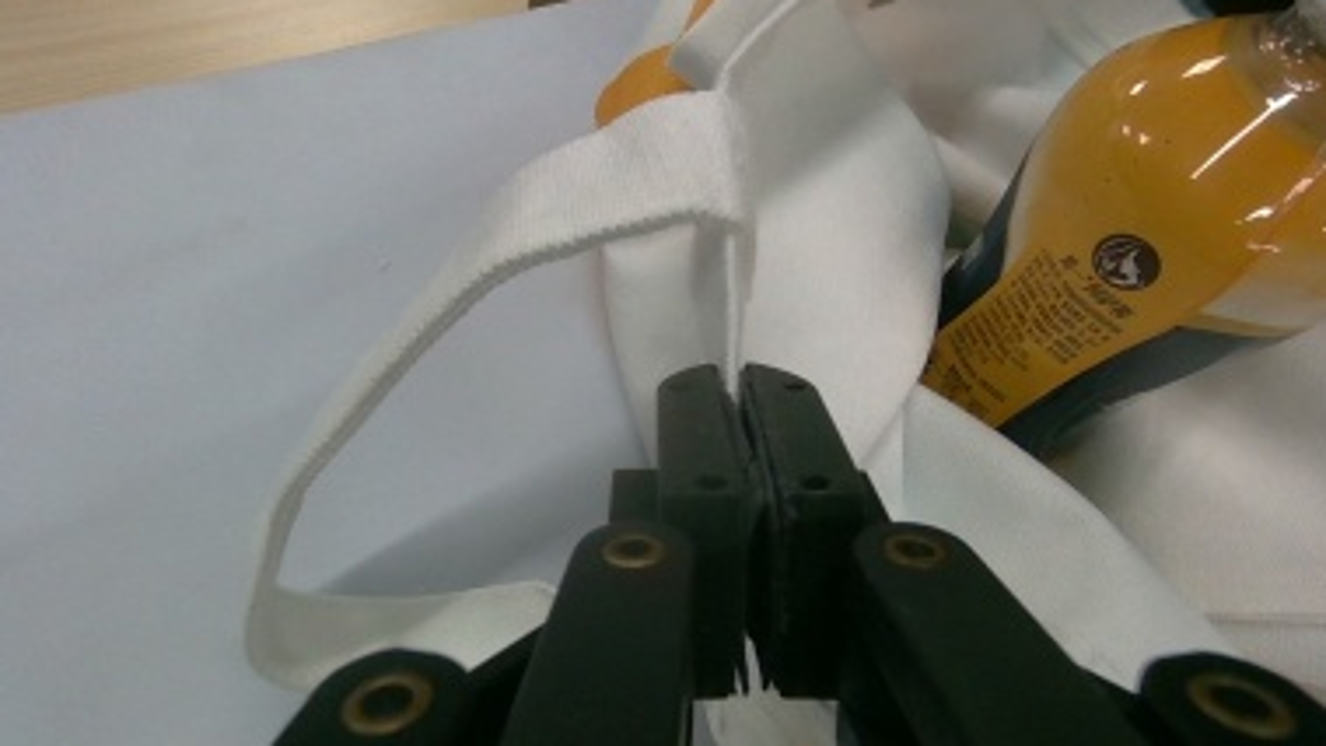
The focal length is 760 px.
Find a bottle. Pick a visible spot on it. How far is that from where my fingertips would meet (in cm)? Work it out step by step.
Where the fingertips would meet: pixel (722, 432), depth ~ 11.4 cm
Bottle: pixel (1191, 229), depth ~ 11.9 cm
Forward = object depth - fingertip depth = 11.9 - 11.4 = 0.5 cm
Right of the fingertips ~ 7.5 cm
Down from the fingertips ~ -3.2 cm
Total distance = sqrt(forward**2 + right**2 + down**2) = sqrt(0.5**2 + 7.5**2 + (-3.2)**2) = 8.2 cm
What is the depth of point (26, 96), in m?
0.251
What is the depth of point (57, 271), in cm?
20.6
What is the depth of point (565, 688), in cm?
5.5
